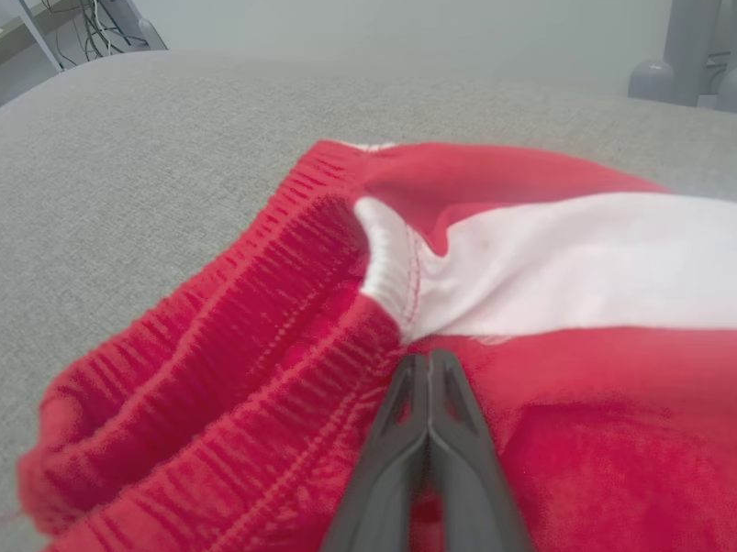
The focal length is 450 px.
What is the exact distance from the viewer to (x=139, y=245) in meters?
0.200

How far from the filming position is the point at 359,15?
1.920 feet

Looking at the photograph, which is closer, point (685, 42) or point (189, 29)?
point (685, 42)

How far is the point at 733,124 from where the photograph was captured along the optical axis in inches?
5.84

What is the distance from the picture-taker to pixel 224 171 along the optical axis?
0.220 meters

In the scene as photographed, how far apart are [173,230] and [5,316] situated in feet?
0.251

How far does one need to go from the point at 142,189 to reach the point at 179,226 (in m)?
0.048

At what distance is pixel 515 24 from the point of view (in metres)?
0.451

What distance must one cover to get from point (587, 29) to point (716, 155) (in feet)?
1.092

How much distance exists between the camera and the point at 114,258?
0.653ft

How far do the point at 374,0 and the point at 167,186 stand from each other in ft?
1.443

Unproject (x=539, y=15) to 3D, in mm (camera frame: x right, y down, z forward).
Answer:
(159, -243, 430)

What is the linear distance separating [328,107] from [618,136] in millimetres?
138

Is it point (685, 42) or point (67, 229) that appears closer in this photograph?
point (67, 229)

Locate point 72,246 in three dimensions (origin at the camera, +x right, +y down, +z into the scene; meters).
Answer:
(-0.129, -0.012, 0.215)

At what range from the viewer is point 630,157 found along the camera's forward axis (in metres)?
0.151

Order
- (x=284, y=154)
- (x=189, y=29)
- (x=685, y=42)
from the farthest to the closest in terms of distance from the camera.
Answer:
(x=189, y=29) → (x=685, y=42) → (x=284, y=154)

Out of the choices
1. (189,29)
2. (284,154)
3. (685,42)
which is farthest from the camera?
(189,29)

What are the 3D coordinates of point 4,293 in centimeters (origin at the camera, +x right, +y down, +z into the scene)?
(-15.7, 0.8, 21.1)

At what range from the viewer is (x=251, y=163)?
218mm

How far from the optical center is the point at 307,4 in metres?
0.636

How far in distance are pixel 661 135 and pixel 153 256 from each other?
0.197 metres
